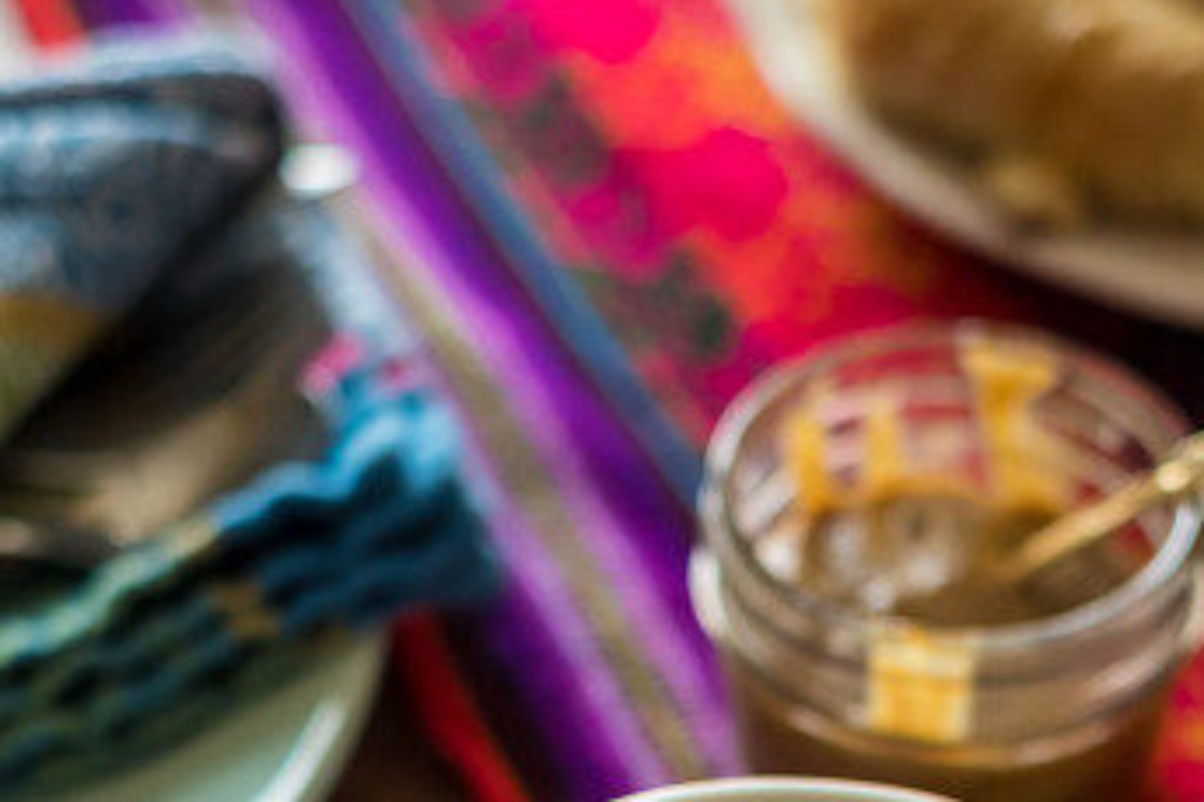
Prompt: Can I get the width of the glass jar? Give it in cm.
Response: 6.9 centimeters

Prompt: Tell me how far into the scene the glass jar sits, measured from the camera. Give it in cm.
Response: 51.9 centimeters

